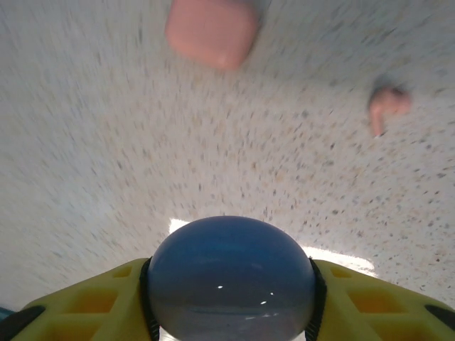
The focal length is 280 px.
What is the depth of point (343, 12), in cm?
17.5
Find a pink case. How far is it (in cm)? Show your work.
Position in the image: (212, 32)
Endpoints: (169, 14), (252, 42)
Apparent size = √((252 - 169)² + (42 - 14)²) = 88 px
Physical size ≈ 5.8 cm
Depth = focal length × physical size / apparent size = 280 × 5.8 / 88 = 18.5 cm
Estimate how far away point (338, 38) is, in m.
0.18
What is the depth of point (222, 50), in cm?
17.8
